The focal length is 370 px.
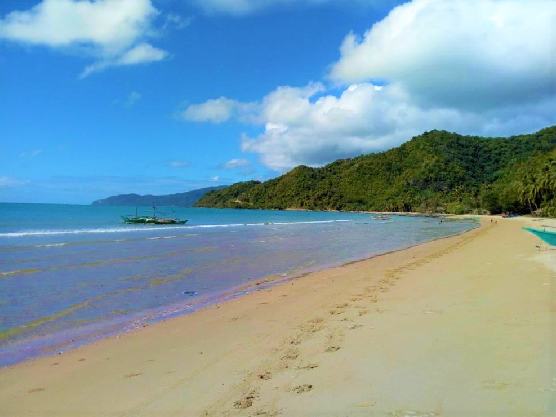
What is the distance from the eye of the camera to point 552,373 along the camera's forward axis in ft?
13.4

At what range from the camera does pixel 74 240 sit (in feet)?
101

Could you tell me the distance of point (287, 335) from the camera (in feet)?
22.7

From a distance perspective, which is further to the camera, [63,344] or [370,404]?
[63,344]

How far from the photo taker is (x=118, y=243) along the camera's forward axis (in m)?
28.8

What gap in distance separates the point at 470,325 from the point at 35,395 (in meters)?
6.61

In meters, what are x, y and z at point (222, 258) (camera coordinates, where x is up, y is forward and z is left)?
(-2.68, 20.11, 3.00)

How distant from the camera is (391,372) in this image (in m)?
4.62

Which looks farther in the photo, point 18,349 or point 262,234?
point 262,234

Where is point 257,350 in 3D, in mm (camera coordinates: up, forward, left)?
(-2349, 6191, 336)

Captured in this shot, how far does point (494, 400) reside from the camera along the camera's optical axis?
3.65m

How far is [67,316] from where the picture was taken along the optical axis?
9.30 meters

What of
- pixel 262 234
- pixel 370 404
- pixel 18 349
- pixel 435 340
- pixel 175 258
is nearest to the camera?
pixel 370 404

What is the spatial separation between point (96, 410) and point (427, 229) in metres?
49.4

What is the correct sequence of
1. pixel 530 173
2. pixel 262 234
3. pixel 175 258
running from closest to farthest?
pixel 175 258 → pixel 262 234 → pixel 530 173

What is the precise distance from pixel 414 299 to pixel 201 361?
5424mm

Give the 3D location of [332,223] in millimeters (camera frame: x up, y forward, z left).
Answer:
(-2716, 67938, -9838)

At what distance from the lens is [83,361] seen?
6.32 m

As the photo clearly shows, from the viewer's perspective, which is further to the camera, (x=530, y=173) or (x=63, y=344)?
(x=530, y=173)

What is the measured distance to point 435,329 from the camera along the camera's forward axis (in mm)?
6191

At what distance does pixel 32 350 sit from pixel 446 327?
24.7 feet

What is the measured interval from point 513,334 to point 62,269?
17065 millimetres

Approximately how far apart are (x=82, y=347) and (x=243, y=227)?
1776 inches
